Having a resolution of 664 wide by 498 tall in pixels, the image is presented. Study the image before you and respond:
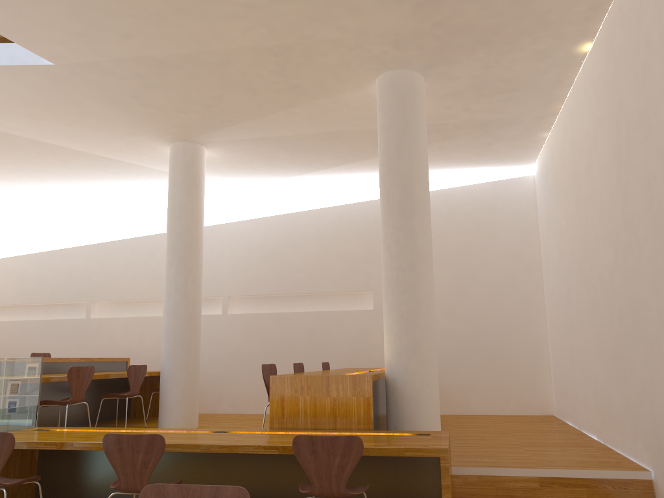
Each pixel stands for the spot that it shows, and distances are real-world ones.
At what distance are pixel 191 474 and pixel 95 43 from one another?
3.48 meters

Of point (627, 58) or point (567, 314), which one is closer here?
point (627, 58)

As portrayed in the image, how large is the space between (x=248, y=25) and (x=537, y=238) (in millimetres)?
4901

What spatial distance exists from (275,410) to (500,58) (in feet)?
10.9

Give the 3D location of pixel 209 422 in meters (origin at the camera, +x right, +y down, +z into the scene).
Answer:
(-1.47, 2.08, 6.89)

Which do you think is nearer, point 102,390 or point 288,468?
point 288,468

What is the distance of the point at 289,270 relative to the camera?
820 centimetres

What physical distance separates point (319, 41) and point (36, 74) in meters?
2.72

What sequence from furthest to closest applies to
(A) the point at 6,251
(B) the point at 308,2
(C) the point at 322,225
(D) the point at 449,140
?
(A) the point at 6,251 → (C) the point at 322,225 → (D) the point at 449,140 → (B) the point at 308,2

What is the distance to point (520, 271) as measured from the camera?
755 cm

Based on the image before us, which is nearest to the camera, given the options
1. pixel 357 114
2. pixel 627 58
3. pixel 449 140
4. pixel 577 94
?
pixel 627 58

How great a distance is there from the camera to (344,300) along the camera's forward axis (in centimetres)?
818

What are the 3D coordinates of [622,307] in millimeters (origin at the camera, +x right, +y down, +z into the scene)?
(2063, 416, 4079)

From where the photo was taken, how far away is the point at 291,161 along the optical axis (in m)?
7.40

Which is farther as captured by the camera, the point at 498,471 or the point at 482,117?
the point at 482,117

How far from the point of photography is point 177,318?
6.37m

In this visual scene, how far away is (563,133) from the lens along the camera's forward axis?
5.74 meters

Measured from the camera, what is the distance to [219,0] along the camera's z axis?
159 inches

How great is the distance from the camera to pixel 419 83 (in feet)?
16.3

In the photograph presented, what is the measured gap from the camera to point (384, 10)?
4.10m

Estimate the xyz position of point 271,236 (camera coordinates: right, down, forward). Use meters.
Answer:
(-0.88, -0.18, 8.35)

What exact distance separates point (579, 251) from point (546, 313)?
2237 millimetres

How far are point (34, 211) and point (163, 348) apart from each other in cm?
460
